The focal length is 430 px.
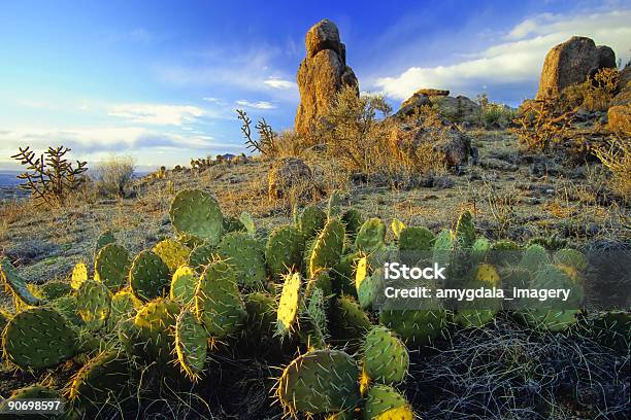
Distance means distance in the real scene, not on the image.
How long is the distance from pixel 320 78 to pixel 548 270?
17.6m

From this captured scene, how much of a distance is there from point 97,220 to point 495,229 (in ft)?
22.6

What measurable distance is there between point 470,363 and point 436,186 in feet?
18.4

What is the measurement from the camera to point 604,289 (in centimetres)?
250

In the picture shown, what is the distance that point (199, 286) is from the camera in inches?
72.4

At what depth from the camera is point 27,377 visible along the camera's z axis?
2.26m

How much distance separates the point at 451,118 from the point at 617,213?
13874 mm

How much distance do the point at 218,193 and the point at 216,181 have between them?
2.36 m

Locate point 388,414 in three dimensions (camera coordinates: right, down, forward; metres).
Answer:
(0.25, 0.71, 1.49)

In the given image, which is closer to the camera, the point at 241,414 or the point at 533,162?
the point at 241,414

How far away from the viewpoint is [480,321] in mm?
2035

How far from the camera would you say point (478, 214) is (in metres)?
5.21

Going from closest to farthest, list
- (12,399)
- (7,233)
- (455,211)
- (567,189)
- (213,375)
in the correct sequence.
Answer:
(12,399) → (213,375) → (455,211) → (567,189) → (7,233)

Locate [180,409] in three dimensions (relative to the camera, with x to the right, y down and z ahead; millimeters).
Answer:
(-585, 867, 1866)

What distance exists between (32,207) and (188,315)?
428 inches

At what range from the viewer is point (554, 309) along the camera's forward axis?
79.1 inches

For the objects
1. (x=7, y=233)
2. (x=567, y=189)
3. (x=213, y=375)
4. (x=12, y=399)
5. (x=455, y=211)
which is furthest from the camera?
(x=7, y=233)

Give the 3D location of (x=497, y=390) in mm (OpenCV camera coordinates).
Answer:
(762, 758, 1798)

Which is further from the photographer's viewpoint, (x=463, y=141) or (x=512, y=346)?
(x=463, y=141)

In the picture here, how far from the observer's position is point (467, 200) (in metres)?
5.96

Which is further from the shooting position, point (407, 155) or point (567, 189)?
point (407, 155)

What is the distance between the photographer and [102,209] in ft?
31.0

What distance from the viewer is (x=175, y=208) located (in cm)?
296
